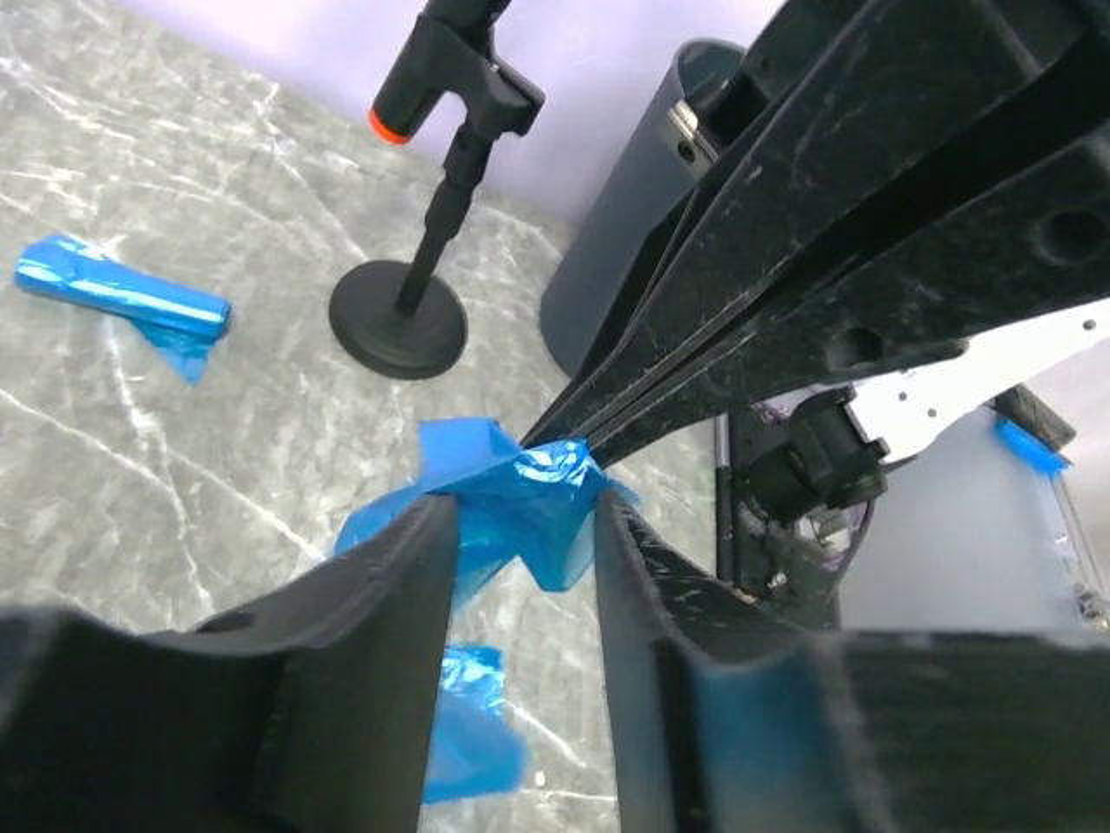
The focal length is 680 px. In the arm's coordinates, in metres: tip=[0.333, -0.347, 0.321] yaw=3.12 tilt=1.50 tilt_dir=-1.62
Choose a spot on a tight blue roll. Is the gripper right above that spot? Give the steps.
Tight blue roll: at (63, 268)
Spot straight below the gripper: (525, 501)
Offset right in the picture ≈ -0.217 m
Offset up in the picture ≈ 0.247 m
Picture right, in the arm's axes = (cos(yaw), sin(yaw)) = (cos(3.12), sin(3.12)) = (-1.000, 0.022)
Picture up, in the arm's axes = (-sin(yaw), cos(yaw)) = (-0.022, -1.000)
Move = offset right * picture right + offset up * picture up = -0.217 * (-1.000, 0.022) + 0.247 * (-0.022, -1.000) = (0.212, -0.252) m
Target = tip + move = (0.333, -0.347) + (0.212, -0.252) = (0.545, -0.599) m
Length of the move = sqrt(0.212^2 + (-0.252)^2) = 0.329 m
Lined up (within 0.02 m)? 0.329 >= 0.02, so no
